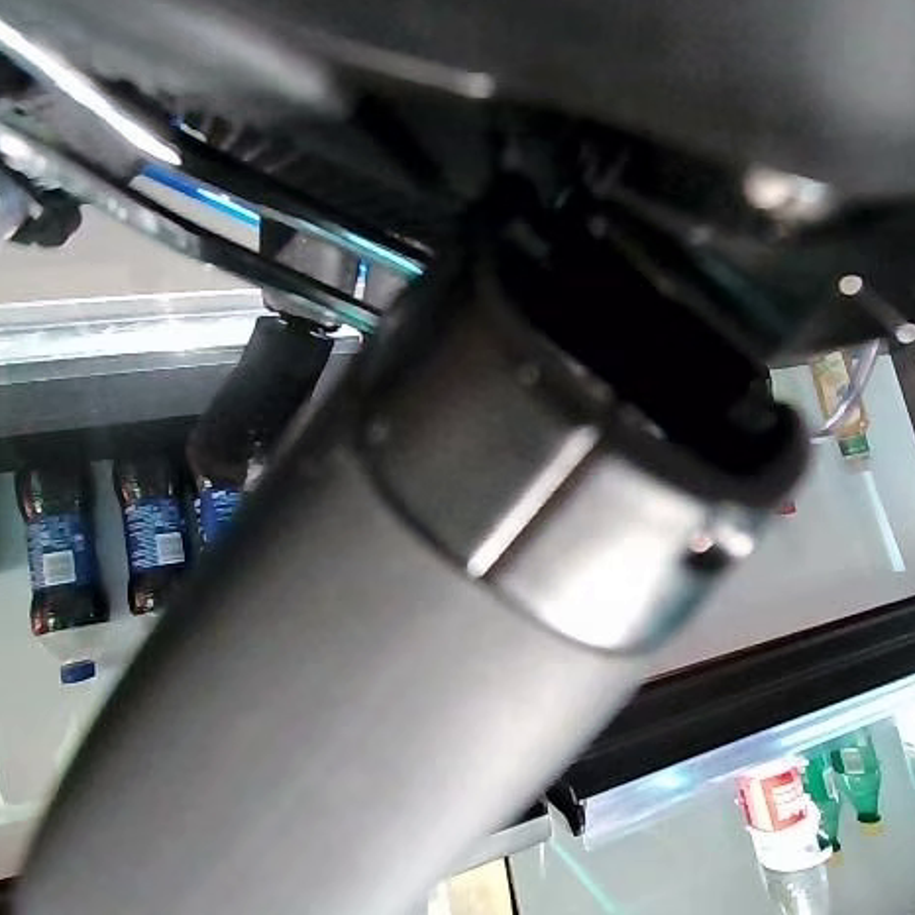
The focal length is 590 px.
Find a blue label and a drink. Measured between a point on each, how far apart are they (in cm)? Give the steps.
Blue label: at (61, 546), depth ≈ 58.8 cm
Drink: at (69, 601), depth ≈ 58.0 cm
Offset across the image ≈ 5.5 cm
Depth offset = 58.8 - 58.0 = 0.8 cm
Straight-line distance = √(offset across the image² + depth offset²) = √(5.5² + 0.8²) = 5.6 cm
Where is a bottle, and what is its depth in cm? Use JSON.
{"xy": [148, 482], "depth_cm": 61.9}
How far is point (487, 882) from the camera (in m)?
0.465
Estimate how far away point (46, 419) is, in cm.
52.3
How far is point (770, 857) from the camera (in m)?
0.554
